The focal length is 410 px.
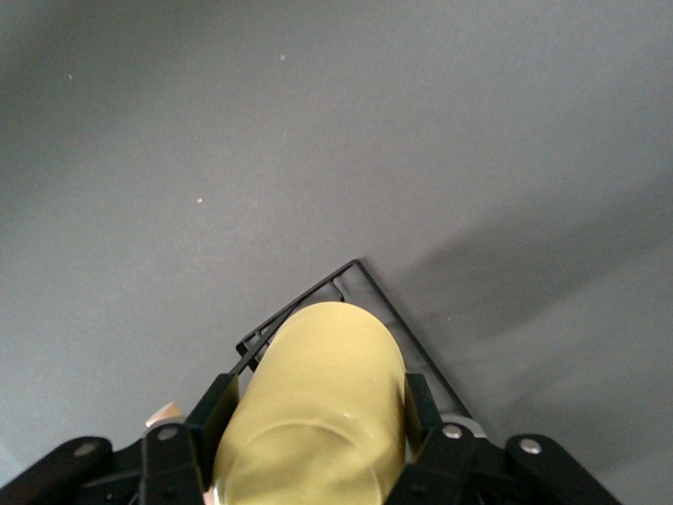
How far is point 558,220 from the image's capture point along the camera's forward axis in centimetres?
28.9

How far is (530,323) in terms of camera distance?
30.7cm

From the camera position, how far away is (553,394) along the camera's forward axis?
315 mm

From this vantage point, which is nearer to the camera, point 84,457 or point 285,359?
point 84,457

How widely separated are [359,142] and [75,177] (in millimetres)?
253

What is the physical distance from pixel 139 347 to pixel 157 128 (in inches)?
7.88

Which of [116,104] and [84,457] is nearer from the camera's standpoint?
[84,457]

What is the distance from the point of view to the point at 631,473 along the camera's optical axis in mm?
317

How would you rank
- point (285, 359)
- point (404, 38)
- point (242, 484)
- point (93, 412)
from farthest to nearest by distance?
point (93, 412)
point (404, 38)
point (285, 359)
point (242, 484)

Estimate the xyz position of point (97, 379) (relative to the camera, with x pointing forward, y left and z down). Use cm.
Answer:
(39.7, 23.8, 12.3)

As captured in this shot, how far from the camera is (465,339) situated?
1.047 ft

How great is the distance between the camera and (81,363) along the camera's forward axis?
0.40 m

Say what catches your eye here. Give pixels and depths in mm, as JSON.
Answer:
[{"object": "yellow cup", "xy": [321, 410], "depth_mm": 119}]

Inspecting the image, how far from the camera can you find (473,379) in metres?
0.33

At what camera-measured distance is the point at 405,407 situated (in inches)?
5.57

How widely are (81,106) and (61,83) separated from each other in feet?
0.08

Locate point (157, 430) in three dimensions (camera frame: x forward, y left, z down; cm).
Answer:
(11.3, 5.1, 4.9)

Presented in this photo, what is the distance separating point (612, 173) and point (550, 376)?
15.6cm
